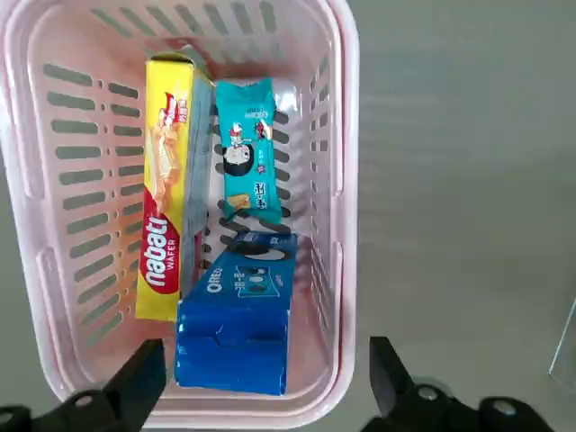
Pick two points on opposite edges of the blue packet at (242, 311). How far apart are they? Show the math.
Physical span ≈ 6.0 cm
Edge pixels: (178, 306), (289, 315)
Span in pixels = √((289 − 178)² + (315 − 306)²) = 111 px
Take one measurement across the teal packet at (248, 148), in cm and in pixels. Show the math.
Physical span ≈ 11.4 cm
Edge pixels: (244, 86), (253, 215)
Span in pixels = √((253 − 244)² + (215 − 86)²) = 129 px
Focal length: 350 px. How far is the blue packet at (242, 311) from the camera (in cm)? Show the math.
Depth = focal length × physical span ÷ span in pixels = 350 × 6.0 ÷ 111 = 18.9 cm
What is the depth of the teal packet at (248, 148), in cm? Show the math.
Depth = focal length × physical span ÷ span in pixels = 350 × 11.4 ÷ 129 = 30.9 cm
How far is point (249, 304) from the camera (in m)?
0.189
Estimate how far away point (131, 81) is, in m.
0.302
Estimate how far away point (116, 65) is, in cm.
27.4
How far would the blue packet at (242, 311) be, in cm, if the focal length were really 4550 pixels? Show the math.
Depth = focal length × physical span ÷ span in pixels = 4550 × 6.0 ÷ 111 = 245.9 cm
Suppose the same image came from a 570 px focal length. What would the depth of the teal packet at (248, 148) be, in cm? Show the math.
Depth = focal length × physical span ÷ span in pixels = 570 × 11.4 ÷ 129 = 50.4 cm
